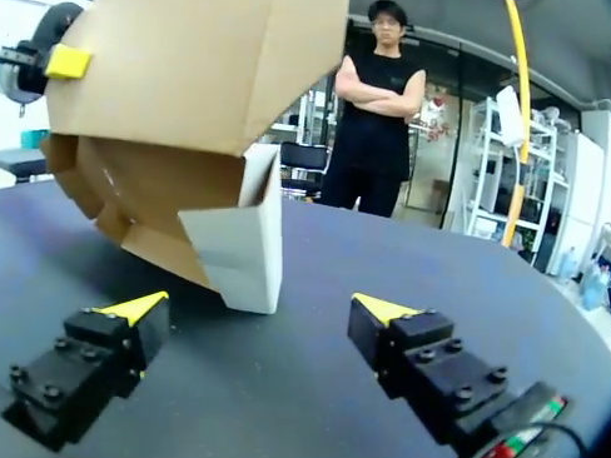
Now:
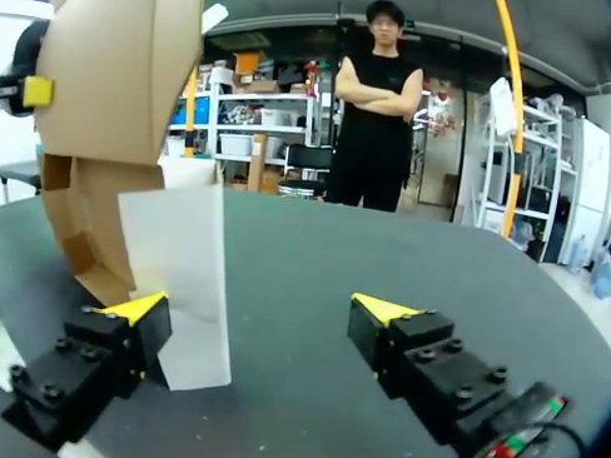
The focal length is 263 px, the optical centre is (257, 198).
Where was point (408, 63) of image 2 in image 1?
[411, 64]
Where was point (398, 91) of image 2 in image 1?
[400, 92]
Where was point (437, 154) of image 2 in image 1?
[428, 159]
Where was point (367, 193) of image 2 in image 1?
[363, 196]
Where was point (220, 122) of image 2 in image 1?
hidden
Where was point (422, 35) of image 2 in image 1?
[421, 40]
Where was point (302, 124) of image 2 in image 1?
[294, 122]
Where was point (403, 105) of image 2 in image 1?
[405, 106]
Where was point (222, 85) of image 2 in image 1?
hidden
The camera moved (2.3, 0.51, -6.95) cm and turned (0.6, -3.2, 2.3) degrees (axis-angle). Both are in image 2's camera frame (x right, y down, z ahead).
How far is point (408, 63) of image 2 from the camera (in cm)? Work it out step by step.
In image 1: (411, 64)
Lens distortion: too large to triangulate
Depth ≈ 105.2 cm
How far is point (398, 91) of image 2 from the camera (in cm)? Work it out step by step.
In image 1: (400, 92)
Lens distortion: too large to triangulate
Depth ≈ 106.7 cm
